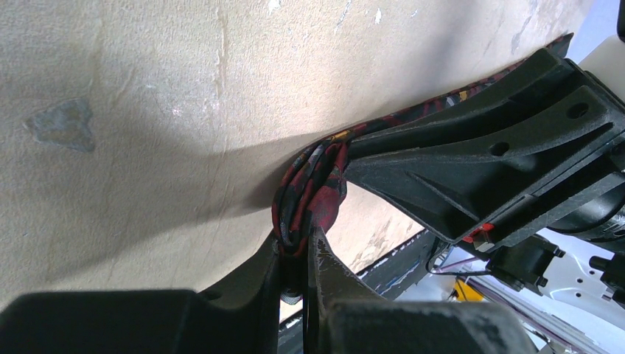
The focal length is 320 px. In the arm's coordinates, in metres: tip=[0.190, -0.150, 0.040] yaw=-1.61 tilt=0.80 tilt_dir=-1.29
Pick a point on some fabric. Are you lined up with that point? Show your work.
Fabric: at (311, 193)
Spot straight below the gripper: (256, 199)
Offset right in the picture ≈ 0.013 m
Offset up in the picture ≈ 0.013 m
Picture right, in the arm's axes = (cos(yaw), sin(yaw)) = (cos(-1.61), sin(-1.61)) = (-0.039, -0.999)
Picture up, in the arm's axes = (-sin(yaw), cos(yaw)) = (0.999, -0.039)
Move = offset right · picture right + offset up · picture up = 0.013 · (-0.039, -0.999) + 0.013 · (0.999, -0.039) = (0.012, -0.013) m
Goal = tip + move = (0.190, -0.150) + (0.012, -0.013) = (0.202, -0.163) m
Length of the move = √(0.012² + (-0.013)²) = 0.018 m
Lined up (within 0.02 m)? 0.018 < 0.02, so yes
